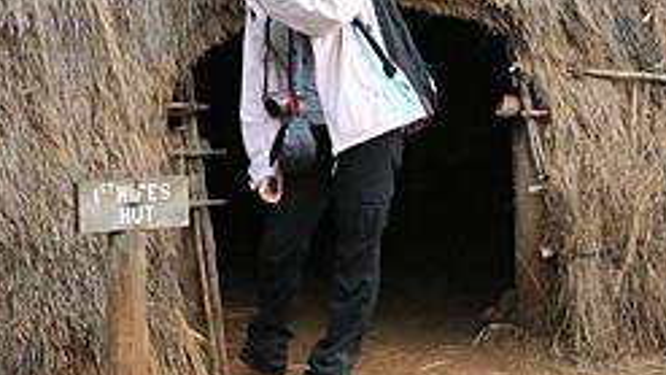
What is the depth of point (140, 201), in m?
3.96
